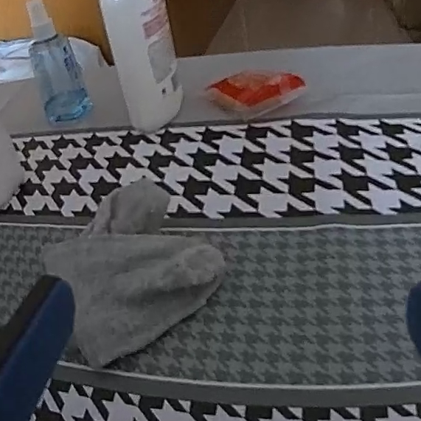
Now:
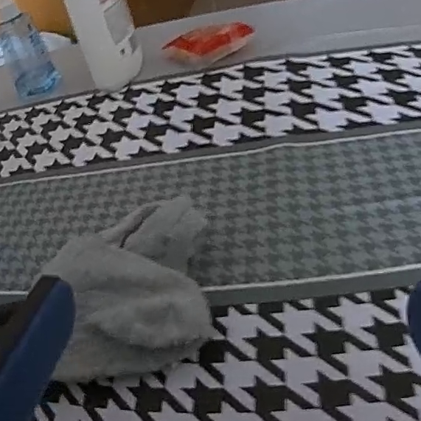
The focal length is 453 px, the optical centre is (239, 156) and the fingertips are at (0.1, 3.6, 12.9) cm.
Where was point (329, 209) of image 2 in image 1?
[381, 306]
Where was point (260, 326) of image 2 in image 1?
out of view
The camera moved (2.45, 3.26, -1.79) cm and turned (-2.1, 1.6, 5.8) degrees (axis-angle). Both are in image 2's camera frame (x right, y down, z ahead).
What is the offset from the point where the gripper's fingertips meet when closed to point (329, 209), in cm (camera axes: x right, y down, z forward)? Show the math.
Match in image 1: (381, 306)
Lens distortion: too large to triangulate
Depth ≈ 23.1 cm
Right of the camera = (x - centre x) · depth / focal length = (329 - 239) · 23.1 / 453 = 4.6 cm
Down from the camera = (y - centre y) · depth / focal length = (209 - 156) · 23.1 / 453 = 2.7 cm
Offset = (right, down, depth) - fingertips = (4.6, 2.7, 23.1) - (0.1, 3.6, 12.9) = (4.5, -0.9, 10.2) cm
Would the fingertips close on that exact spot? no
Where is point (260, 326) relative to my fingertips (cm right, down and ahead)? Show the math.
Match in image 1: out of view, so can't triangulate
Depth ≈ 18.3 cm
Right of the camera ≈ 0.9 cm
Down from the camera ≈ 7.2 cm
Offset = (right, down, depth) - fingertips = (0.9, 7.2, 18.3) - (0.1, 3.6, 12.9) = (0.8, 3.6, 5.4) cm
Would the fingertips close on that exact spot? no
